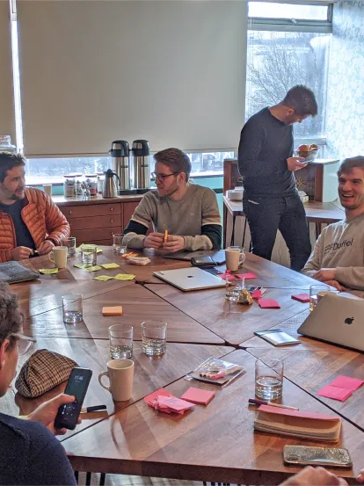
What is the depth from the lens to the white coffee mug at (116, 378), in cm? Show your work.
Edges: (116, 359), (116, 402)
Actual size across the line of sight ≈ 11.8 cm
Size in pixels = 402 − 359 = 43 px
Focal length ≈ 590 px
Distance = focal length × actual size / size in pixels = 590 × 11.8 / 43 = 161.9 cm
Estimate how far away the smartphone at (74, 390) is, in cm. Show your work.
Edges: (82, 368), (63, 428)
Actual size across the line of sight ≈ 16.7 cm
Size in pixels = √((82 − 63)² + (428 − 368)²) = 63 px
Distance = focal length × actual size / size in pixels = 590 × 16.7 / 63 = 156.4 cm
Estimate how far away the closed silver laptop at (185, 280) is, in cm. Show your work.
Edges: (153, 272), (226, 284)
Actual size across the line of sight ≈ 33.6 cm
Size in pixels = √((226 − 153)² + (284 − 272)²) = 74 px
Distance = focal length × actual size / size in pixels = 590 × 33.6 / 74 = 267.9 cm
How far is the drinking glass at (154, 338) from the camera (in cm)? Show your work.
Edges: (154, 320), (154, 356)
Actual size across the line of sight ≈ 11.4 cm
Size in pixels = 356 − 320 = 36 px
Distance = focal length × actual size / size in pixels = 590 × 11.4 / 36 = 186.8 cm
